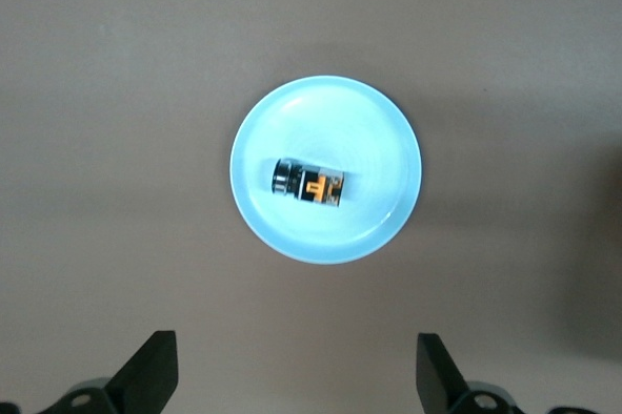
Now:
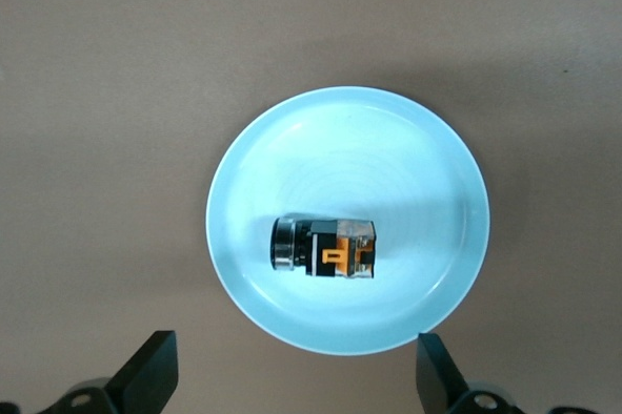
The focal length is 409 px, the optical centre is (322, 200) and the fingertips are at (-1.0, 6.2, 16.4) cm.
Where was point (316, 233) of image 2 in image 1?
[305, 170]
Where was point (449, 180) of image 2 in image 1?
[399, 150]
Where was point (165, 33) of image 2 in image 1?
[223, 21]
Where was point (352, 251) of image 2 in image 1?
[326, 186]
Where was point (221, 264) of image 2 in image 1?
[236, 187]
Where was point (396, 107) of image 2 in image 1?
[370, 96]
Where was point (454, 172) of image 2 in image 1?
[402, 146]
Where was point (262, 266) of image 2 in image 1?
[264, 191]
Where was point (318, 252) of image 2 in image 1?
[304, 184]
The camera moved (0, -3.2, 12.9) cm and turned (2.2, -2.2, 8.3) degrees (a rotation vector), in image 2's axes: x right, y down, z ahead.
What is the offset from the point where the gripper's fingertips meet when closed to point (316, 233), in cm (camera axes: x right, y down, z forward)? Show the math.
In image 1: (305, 170)
Lens distortion: small
With the camera's turn undone = (305, 170) rotated by (-2.2, 2.2, -8.3) degrees = (318, 187)
Shift in y = 187 - 233 = -46 px
Pixels from centre = 187 - 200 = -13 px
Depth = (focal length × move down - pixels from centre × move ahead) / shift = (409 × (-3.2) - (-13) × 12.9) / (-46) = (-1308.8 - (-167.7)) / (-46) = -1141.1 / (-46) = 24.8 cm
Right of the camera = (x - centre x) × depth / focal length = (316 - 322) × 24.8 / 409 = -0.4 cm
Down from the camera = (y - centre y) × depth / focal length = (233 - 200) × 24.8 / 409 = 2.0 cm
From the fingertips = (right, down, depth) - fingertips = (-0.4, 2.0, 24.8) - (-1.0, 6.2, 16.4) = (0.6, -4.2, 8.4) cm
Would closing now pinch that exact spot? no
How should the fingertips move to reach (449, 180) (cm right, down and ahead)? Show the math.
In image 1: (399, 150)
Lens distortion: small
With the camera's turn undone = (399, 150) rotated by (-2.2, 2.2, -8.3) degrees = (408, 154)
Shift in x = 408 - 449 = -41 px
Pixels from centre = 408 - 322 = 86 px
Depth = (focal length × move right - pixels from centre × move ahead) / shift = (409 × 0 - 86 × 12.9) / (-41) = (0 - 1109.4) / (-41) = -1109.4 / (-41) = 27.1 cm
Right of the camera = (x - centre x) × depth / focal length = (449 - 322) × 27.1 / 409 = 8.4 cm
Down from the camera = (y - centre y) × depth / focal length = (180 - 200) × 27.1 / 409 = -1.3 cm
From the fingertips = (right, down, depth) - fingertips = (8.4, -1.3, 27.1) - (-1.0, 6.2, 16.4) = (9.4, -7.5, 10.7) cm
Would closing now pinch that exact spot? no
